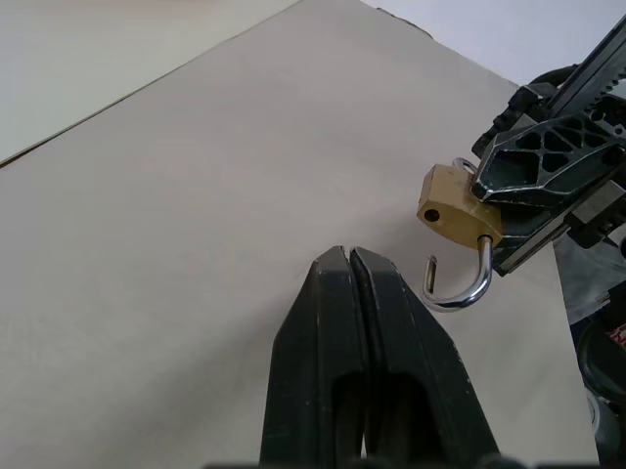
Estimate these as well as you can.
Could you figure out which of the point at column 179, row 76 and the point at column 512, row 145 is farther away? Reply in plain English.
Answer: Looks like the point at column 179, row 76.
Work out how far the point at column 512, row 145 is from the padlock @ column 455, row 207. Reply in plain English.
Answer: I get 31 millimeters.
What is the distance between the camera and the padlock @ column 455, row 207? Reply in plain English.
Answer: The depth is 115 millimeters.
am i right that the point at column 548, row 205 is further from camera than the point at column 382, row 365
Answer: Yes.
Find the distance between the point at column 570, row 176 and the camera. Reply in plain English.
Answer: Roughly 127 millimeters.
